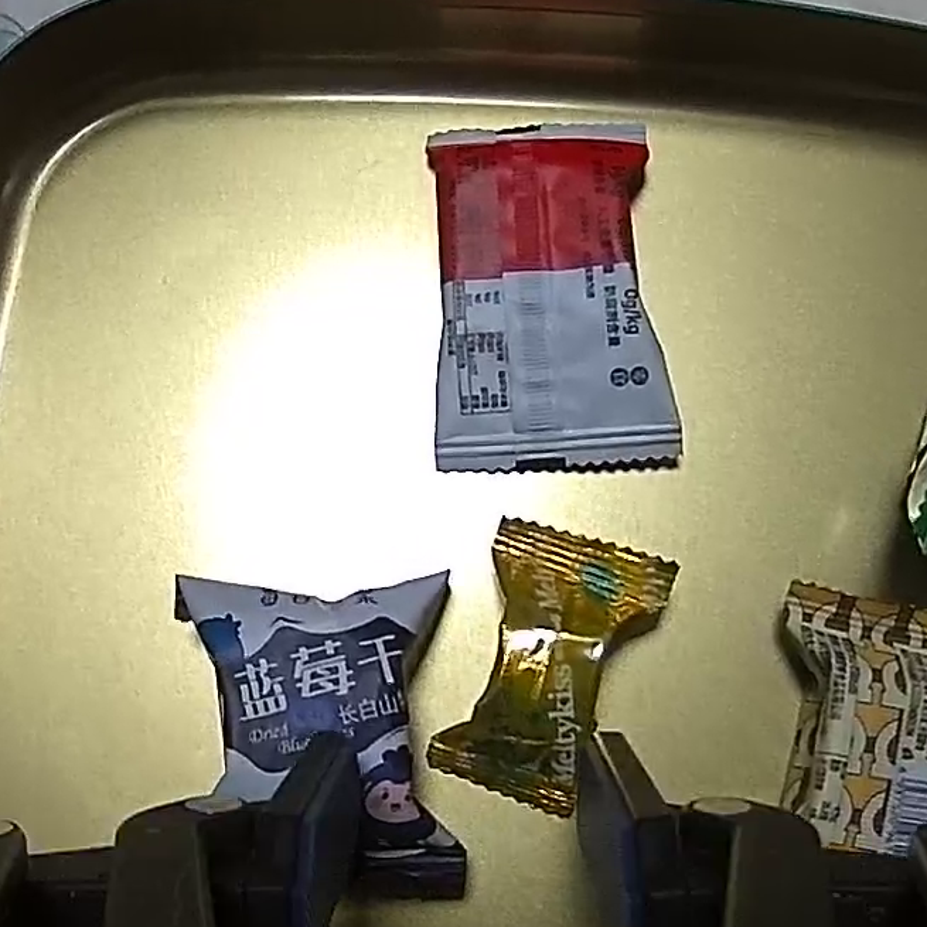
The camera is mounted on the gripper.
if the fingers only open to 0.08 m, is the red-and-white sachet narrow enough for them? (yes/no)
Yes
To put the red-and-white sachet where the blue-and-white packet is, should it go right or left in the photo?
left
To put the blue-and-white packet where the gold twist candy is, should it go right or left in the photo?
right
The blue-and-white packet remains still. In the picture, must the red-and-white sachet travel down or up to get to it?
down
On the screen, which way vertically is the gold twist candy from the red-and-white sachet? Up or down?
down
